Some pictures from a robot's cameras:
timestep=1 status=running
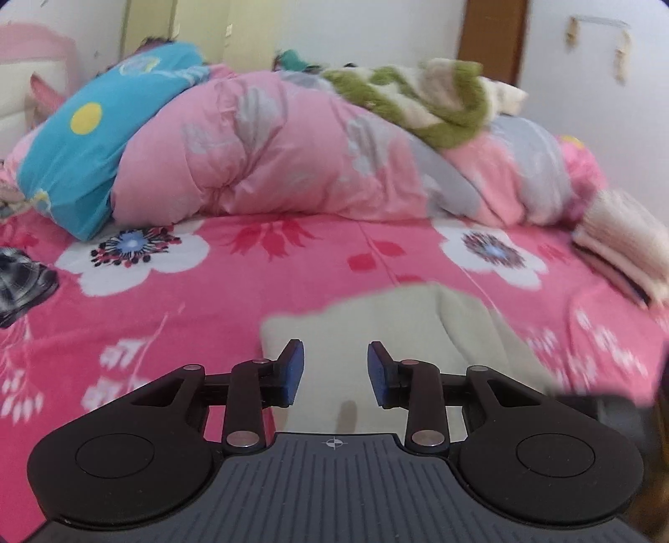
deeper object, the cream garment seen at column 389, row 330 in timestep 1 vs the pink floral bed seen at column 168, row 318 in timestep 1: The pink floral bed.
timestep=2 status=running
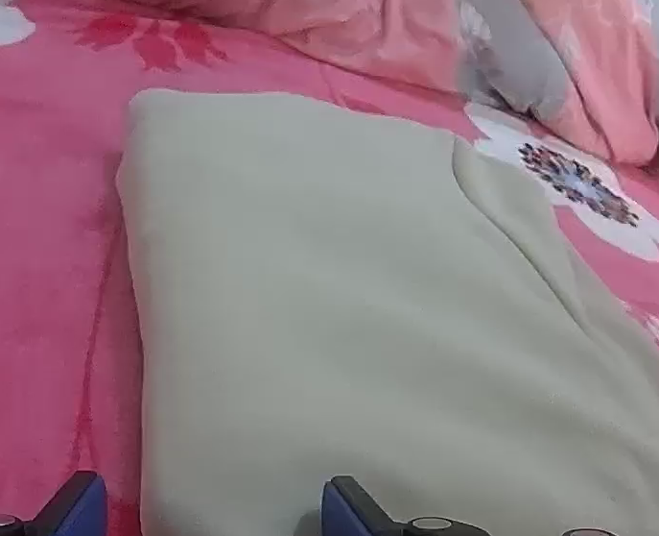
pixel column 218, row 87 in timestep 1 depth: 421 millimeters.
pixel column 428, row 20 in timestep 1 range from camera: 1944 millimeters.
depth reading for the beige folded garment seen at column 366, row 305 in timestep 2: 225 millimeters.
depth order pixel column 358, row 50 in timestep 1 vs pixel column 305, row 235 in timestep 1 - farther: Pixel column 358, row 50 in timestep 1.
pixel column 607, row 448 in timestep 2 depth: 227 millimeters.
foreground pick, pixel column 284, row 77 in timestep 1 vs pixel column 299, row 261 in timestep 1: Pixel column 299, row 261 in timestep 1.
